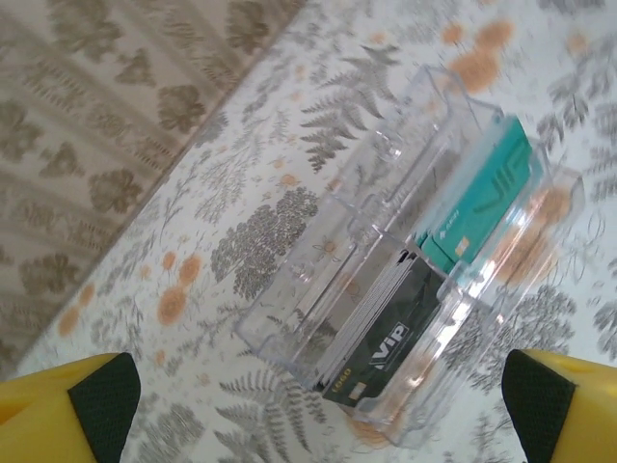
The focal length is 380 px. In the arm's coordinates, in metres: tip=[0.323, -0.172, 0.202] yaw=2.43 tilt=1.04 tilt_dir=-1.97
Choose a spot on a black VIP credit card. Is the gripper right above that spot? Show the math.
Black VIP credit card: pixel (362, 376)
Where the gripper would land: (454, 410)
Gap right in the image: about -0.036 m
Gap up in the image: about 0.015 m
Image right, in the arm's axes = (cos(yaw), sin(yaw)) = (cos(2.43), sin(2.43)) = (-0.757, 0.653)
Image up, in the arm's axes = (-sin(yaw), cos(yaw)) = (-0.653, -0.757)
Move = gap right * image right + gap up * image up = -0.036 * (-0.757, 0.653) + 0.015 * (-0.653, -0.757) = (0.017, -0.035) m
New position = tip + move = (0.323, -0.172) + (0.017, -0.035) = (0.340, -0.207) m
Length of the move = sqrt(0.017^2 + (-0.035)^2) = 0.039 m
Lined up (within 0.02 m)? 0.039 >= 0.02, so no
